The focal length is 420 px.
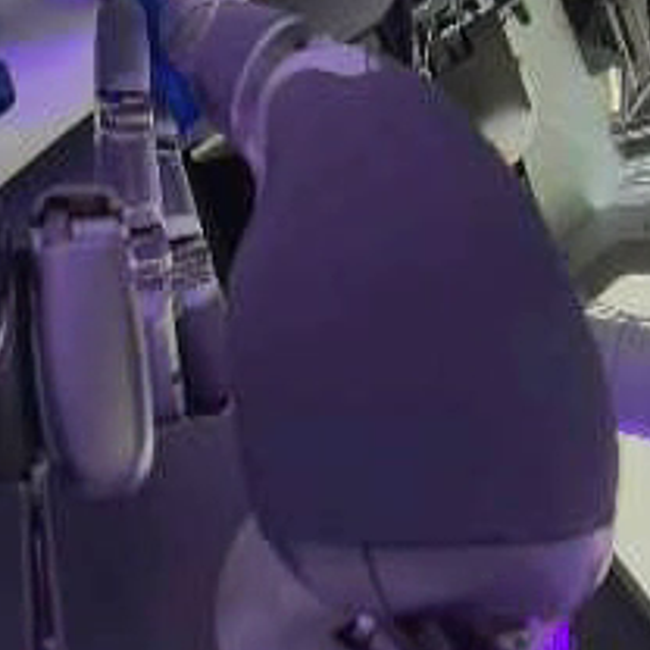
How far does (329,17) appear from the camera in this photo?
0.35 m

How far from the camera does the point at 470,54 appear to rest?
4.446ft

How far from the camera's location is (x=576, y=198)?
9.713 feet

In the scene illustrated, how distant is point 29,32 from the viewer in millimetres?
92
